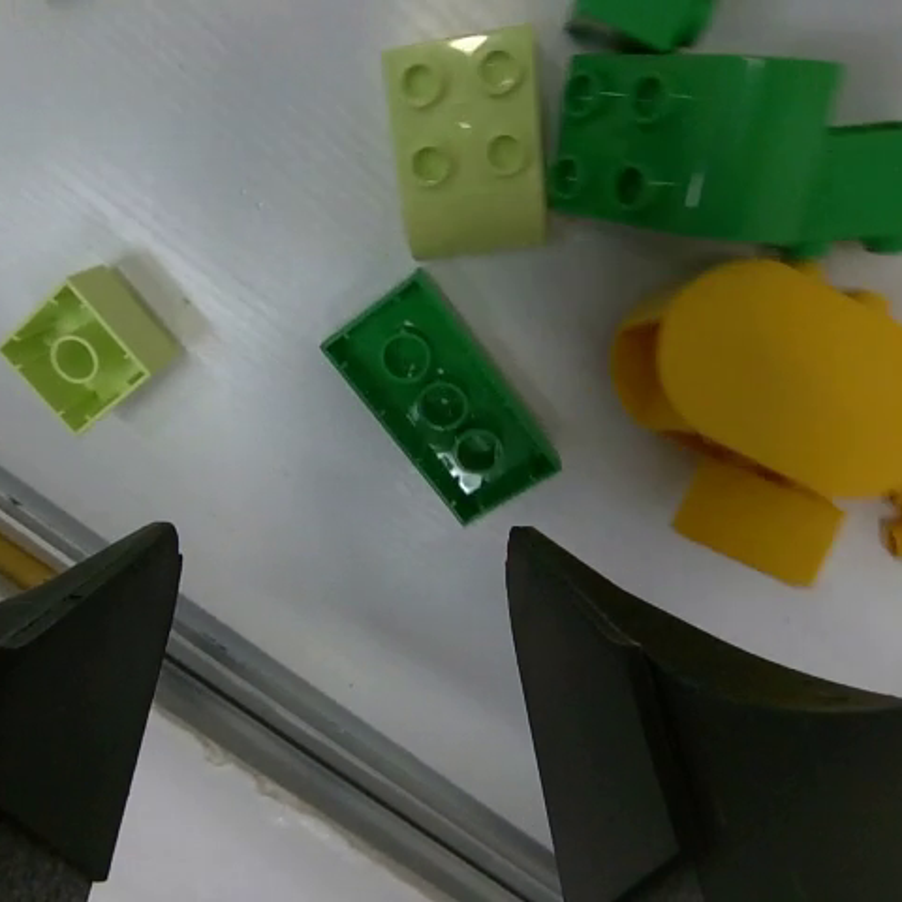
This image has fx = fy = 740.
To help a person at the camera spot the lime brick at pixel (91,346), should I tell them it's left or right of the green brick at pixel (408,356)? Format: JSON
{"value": "left"}
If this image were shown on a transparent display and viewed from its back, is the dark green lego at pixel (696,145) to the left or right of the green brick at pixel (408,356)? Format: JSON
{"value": "left"}
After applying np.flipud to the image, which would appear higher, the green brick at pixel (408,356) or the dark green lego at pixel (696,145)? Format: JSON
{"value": "the green brick"}
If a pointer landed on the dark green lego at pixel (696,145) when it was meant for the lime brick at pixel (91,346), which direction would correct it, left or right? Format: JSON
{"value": "left"}
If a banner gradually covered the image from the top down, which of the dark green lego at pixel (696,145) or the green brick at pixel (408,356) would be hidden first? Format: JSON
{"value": "the dark green lego"}
